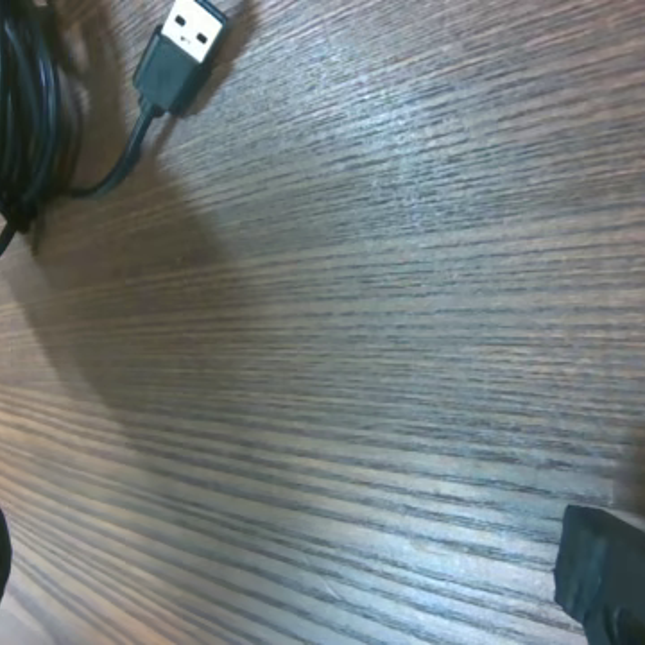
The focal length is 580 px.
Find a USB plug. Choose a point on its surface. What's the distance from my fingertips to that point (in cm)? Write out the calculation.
Where the fingertips would meet: pixel (290, 534), depth ≈ 9.5 cm
USB plug: pixel (172, 72), depth ≈ 14.9 cm
Forward = object depth - fingertip depth = 14.9 - 9.5 = 5.4 cm
Right of the fingertips ≈ -3.0 cm
Down from the fingertips ≈ -9.9 cm
Distance = √(forward² + right² + down²) = √(5.4² + (-3.0)² + (-9.9)²) = 11.7 cm
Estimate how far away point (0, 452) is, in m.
0.305
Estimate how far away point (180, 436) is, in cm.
18.9
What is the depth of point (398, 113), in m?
0.115
